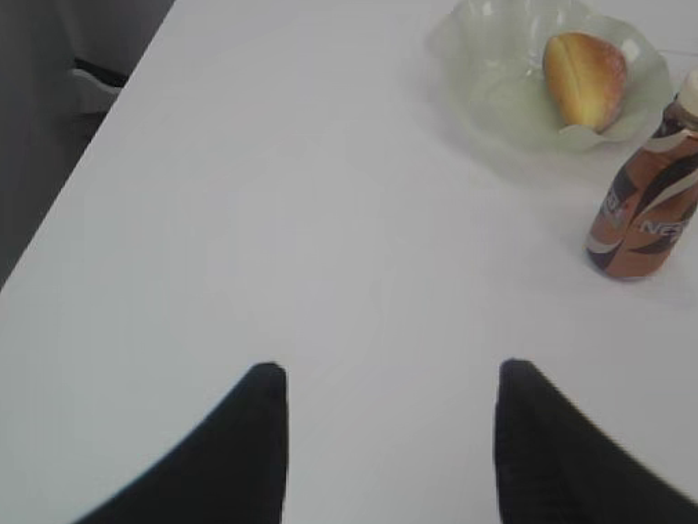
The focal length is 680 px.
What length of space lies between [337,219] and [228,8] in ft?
1.01

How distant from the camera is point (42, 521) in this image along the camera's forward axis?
38.3cm

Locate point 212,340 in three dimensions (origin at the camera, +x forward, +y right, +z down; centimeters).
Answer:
(45.6, -9.0, 5.2)

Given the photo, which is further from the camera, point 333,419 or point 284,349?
point 284,349

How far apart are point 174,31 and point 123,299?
12.68 inches

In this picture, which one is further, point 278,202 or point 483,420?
point 278,202

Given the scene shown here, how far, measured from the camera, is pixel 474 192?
21.70 inches

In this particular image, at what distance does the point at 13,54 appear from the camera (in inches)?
46.31

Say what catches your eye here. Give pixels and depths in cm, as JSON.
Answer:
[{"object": "bottle", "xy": [655, 177], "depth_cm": 43.3}]

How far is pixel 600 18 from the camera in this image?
633 mm

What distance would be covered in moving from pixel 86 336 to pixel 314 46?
0.36m

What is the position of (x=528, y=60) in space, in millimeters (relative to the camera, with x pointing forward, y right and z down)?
(655, 177, -199)

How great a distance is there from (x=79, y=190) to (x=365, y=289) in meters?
0.24

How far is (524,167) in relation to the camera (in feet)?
1.88

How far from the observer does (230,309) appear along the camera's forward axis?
472 millimetres

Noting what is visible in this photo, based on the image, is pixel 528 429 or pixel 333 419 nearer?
pixel 528 429

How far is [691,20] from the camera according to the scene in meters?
0.72

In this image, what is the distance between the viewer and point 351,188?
548 mm
